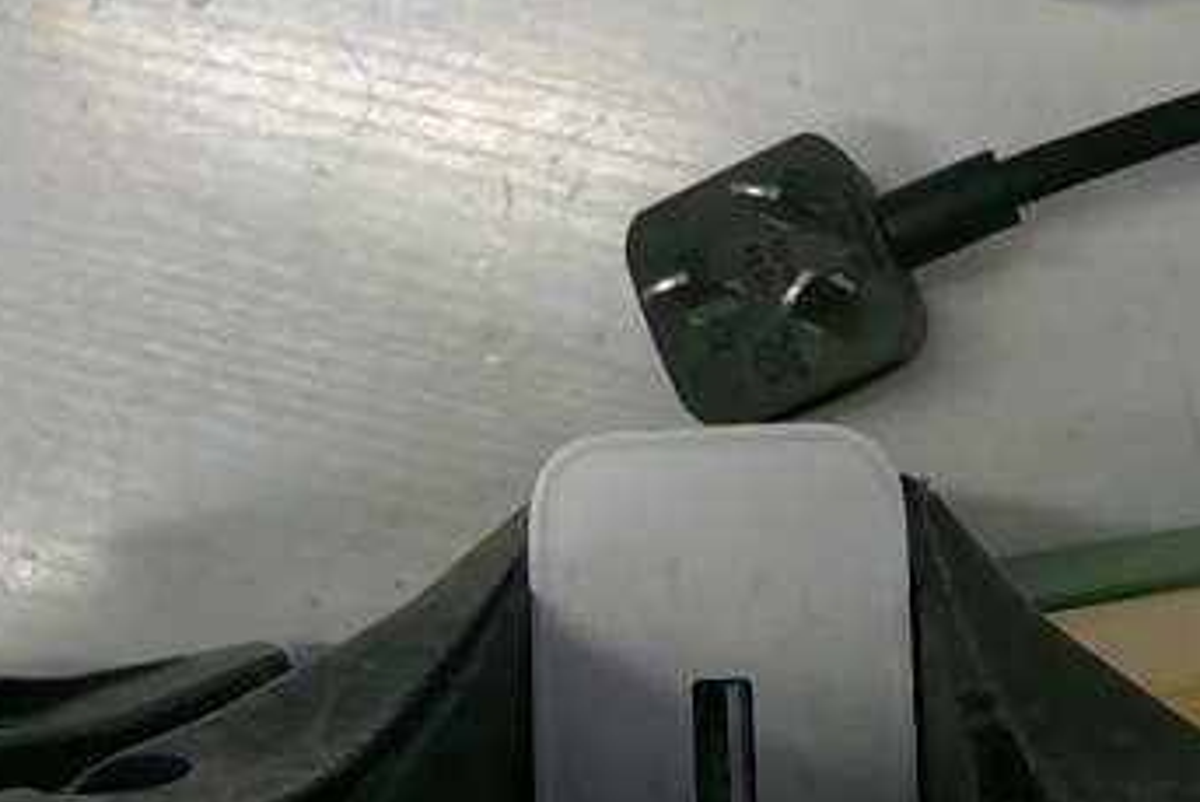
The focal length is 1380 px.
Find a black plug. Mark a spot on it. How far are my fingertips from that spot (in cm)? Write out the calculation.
Where the fingertips would meet: pixel (738, 525), depth ≈ 14.9 cm
Black plug: pixel (771, 274), depth ≈ 18.4 cm
Forward = object depth - fingertip depth = 18.4 - 14.9 = 3.5 cm
Right of the fingertips ≈ 0.3 cm
Down from the fingertips ≈ -2.9 cm
Straight-line distance = sqrt(forward^2 + right^2 + down^2) = sqrt(3.5^2 + 0.3^2 + (-2.9)^2) = 4.6 cm
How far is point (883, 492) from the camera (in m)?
0.120
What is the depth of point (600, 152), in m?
0.204
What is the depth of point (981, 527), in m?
0.203
